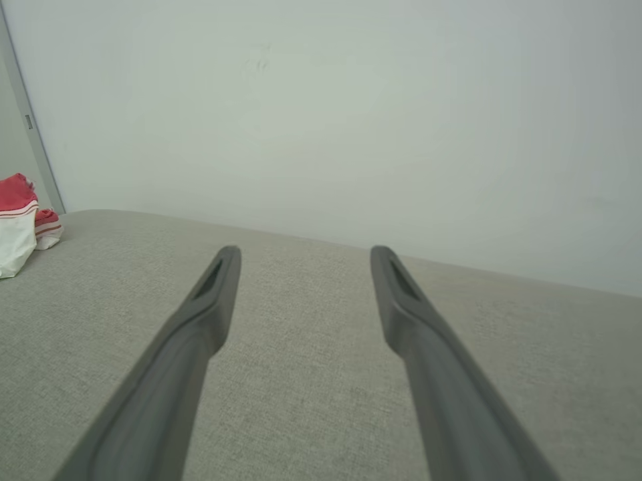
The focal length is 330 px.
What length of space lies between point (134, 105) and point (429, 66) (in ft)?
2.020

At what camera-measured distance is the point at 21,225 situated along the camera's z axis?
0.420m

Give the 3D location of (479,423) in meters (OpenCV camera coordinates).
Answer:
(0.029, 0.033, 0.060)

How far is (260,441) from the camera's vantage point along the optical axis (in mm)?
212

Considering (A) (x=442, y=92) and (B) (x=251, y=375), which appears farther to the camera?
(A) (x=442, y=92)

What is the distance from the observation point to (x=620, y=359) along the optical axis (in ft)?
0.949

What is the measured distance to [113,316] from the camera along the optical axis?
31.1cm

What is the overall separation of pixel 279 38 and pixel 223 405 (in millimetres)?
563

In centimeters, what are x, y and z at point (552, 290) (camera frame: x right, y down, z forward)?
(27.4, 6.0, 39.7)

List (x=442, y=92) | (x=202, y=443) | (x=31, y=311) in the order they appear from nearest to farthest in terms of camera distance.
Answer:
(x=202, y=443) < (x=31, y=311) < (x=442, y=92)

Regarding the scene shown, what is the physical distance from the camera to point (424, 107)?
52.0 cm

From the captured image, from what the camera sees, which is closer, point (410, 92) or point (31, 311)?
point (31, 311)

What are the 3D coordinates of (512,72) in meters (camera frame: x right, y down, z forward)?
(0.271, -0.239, 0.467)

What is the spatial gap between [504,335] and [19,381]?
421mm

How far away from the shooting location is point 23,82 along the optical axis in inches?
30.51

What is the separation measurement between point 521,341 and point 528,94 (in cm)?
36.2

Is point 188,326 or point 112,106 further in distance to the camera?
point 112,106

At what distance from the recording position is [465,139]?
0.519 m

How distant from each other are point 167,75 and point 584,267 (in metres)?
0.838

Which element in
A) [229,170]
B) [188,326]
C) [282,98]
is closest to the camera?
[188,326]

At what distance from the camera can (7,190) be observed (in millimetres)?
436

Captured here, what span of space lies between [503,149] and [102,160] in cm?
89.2

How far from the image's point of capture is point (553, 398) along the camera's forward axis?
0.248 meters
